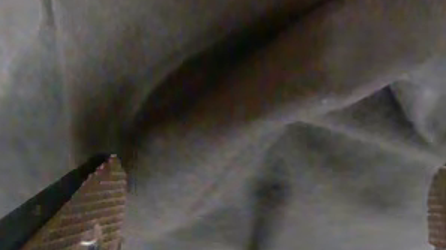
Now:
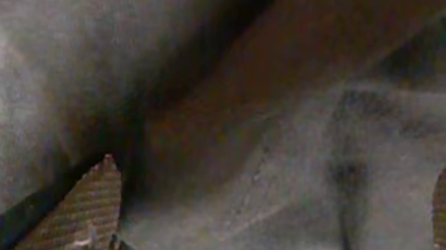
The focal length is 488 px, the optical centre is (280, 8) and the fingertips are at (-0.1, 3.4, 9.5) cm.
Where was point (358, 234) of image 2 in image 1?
[267, 243]
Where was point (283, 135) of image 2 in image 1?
[246, 150]
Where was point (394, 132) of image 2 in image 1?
[317, 164]
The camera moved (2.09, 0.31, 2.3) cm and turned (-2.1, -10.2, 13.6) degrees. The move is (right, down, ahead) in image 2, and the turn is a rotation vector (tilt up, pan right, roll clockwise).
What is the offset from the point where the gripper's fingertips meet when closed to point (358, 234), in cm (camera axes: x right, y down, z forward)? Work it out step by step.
Match in image 1: (267, 243)
Lens distortion: small
With the camera's turn undone = (267, 243) rotated by (2.1, 10.2, -13.6) degrees = (407, 212)
Parallax in x = 407 - 358 = 49 px
Pixels from centre = 407 - 280 = 127 px
Depth = (focal length * move right - pixels from centre * move ahead) / parallax = (488 * 2.09 - 127 * 2.3) / 49 = (1019.92 - 292.1) / 49 = 727.82 / 49 = 14.9 cm
Right of the camera = (x - centre x) * depth / focal length = (358 - 280) * 14.9 / 488 = 2.4 cm
Down from the camera = (y - centre y) * depth / focal length = (234 - 8) * 14.9 / 488 = 6.9 cm
Offset = (right, down, depth) - fingertips = (2.4, 6.9, 14.9) - (-0.1, 3.4, 9.5) = (2.5, 3.5, 5.4) cm
Between the fingers? no
